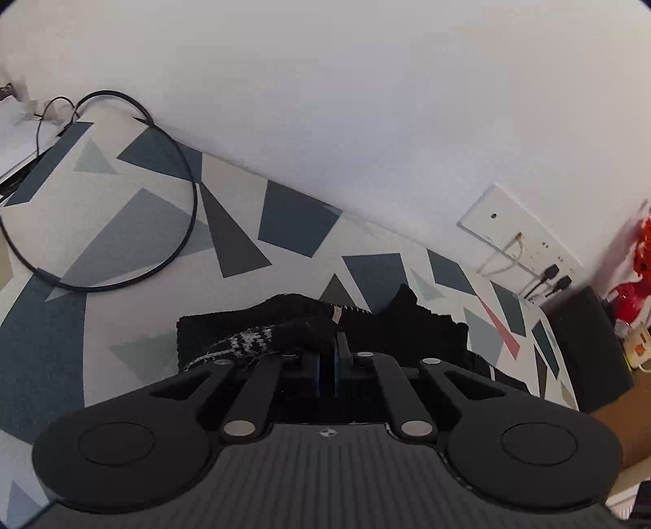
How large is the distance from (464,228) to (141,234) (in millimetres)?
442

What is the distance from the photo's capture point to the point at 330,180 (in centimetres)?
39.0

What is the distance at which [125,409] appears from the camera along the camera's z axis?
0.188ft

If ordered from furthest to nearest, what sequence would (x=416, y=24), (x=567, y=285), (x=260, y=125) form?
1. (x=567, y=285)
2. (x=260, y=125)
3. (x=416, y=24)

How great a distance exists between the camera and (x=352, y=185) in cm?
39.6

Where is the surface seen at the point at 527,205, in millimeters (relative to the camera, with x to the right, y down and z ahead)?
(330, -104, 411)

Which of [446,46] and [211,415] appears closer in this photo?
[211,415]

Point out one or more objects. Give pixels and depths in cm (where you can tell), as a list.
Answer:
- white wall socket panel [521,244]: 45.8 cm
- black box [586,346]

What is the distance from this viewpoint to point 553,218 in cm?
42.8

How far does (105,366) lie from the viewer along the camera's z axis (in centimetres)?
15.4

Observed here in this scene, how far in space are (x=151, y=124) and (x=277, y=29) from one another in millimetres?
193

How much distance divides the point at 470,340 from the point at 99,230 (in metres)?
0.444

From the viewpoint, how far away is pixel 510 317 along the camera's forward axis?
0.479 m

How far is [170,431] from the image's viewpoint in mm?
54

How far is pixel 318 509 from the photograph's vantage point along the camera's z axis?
0.039 metres

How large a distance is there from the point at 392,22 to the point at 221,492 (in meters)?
0.377

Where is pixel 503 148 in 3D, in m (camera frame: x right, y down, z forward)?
(0.246, -0.168, 0.345)

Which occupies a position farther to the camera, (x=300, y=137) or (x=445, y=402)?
(x=300, y=137)
